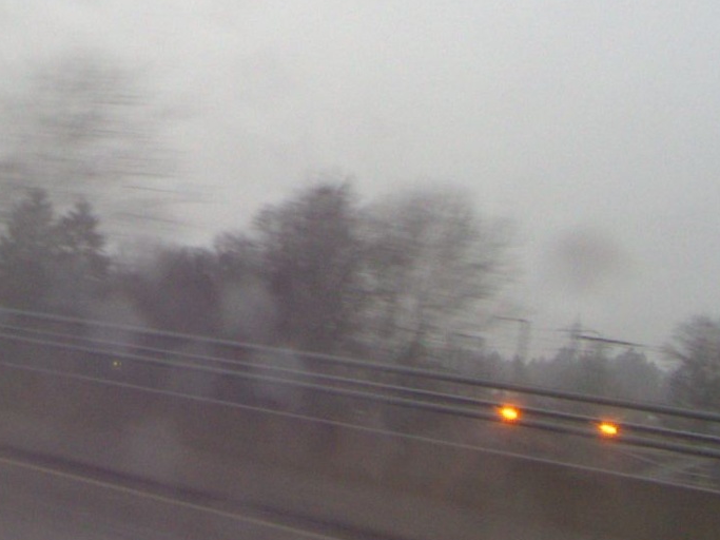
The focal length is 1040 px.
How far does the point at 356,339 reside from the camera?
56301 millimetres

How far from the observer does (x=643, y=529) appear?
798 cm

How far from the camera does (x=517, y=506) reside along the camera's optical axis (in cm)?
827

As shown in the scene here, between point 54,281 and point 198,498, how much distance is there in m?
9.72

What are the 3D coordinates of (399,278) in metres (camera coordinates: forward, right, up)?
(49.96, 1.62, -0.41)

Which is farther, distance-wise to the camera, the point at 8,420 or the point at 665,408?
the point at 8,420

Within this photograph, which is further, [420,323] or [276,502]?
[420,323]

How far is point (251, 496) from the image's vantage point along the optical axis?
345 inches

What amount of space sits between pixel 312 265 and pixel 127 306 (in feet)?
107

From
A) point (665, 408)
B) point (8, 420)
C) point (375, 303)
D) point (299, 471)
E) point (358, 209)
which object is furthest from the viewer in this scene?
point (358, 209)

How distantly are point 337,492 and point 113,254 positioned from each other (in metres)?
14.0

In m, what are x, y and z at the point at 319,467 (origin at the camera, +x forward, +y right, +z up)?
(8.78, -0.35, -1.59)

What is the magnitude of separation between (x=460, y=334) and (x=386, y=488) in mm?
41133

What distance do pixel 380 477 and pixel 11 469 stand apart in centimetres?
328

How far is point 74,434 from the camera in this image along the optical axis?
31.3ft

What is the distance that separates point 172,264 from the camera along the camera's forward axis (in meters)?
19.1

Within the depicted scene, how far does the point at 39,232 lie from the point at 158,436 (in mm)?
11032

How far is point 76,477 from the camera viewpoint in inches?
356

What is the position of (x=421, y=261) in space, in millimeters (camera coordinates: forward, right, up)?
(49892, 2624, 395)

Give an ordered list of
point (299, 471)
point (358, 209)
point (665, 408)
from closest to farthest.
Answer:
point (665, 408) → point (299, 471) → point (358, 209)

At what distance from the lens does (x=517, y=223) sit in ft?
170

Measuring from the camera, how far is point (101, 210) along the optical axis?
19.0 meters
